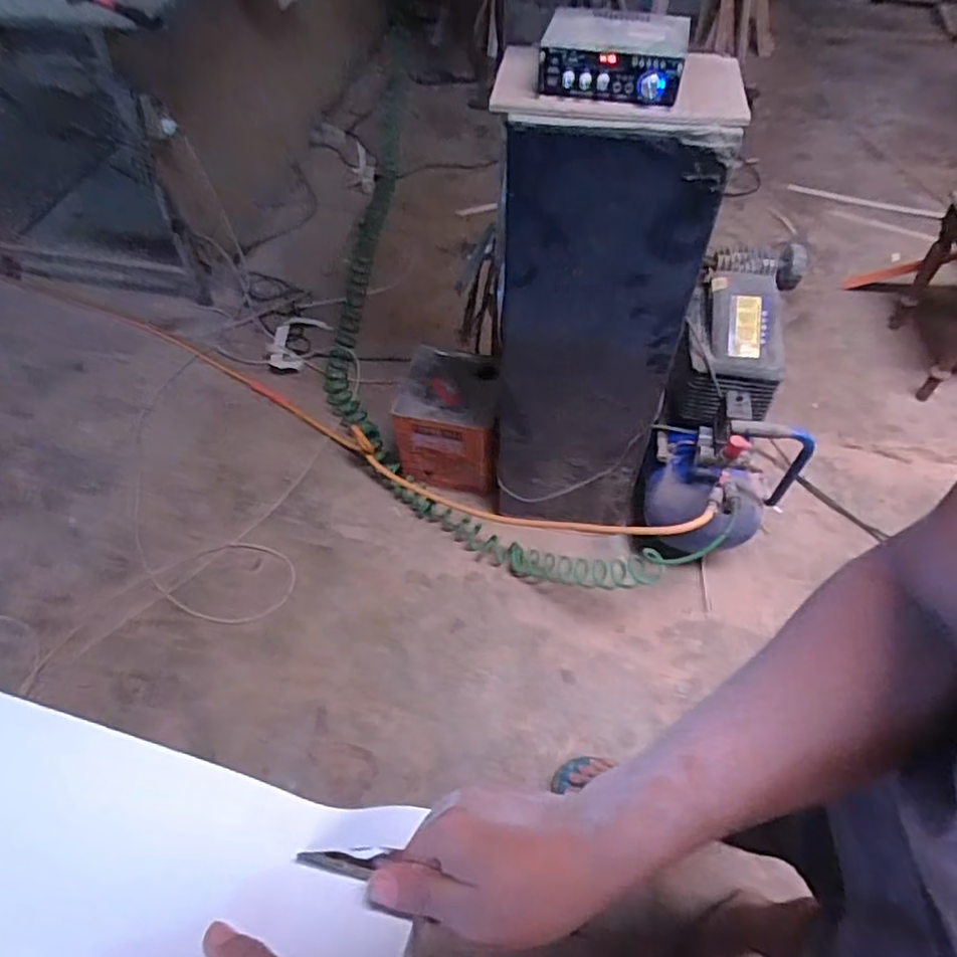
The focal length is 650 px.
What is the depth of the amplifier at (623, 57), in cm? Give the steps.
Opposite edges: (538, 50), (685, 60)
True span ≈ 19.2 cm
Span in the image = √((685 − 538)² + (60 − 50)²) = 147 px
Distance = focal length × true span ÷ span in the image = 650 × 19.2 ÷ 147 = 84.9 cm
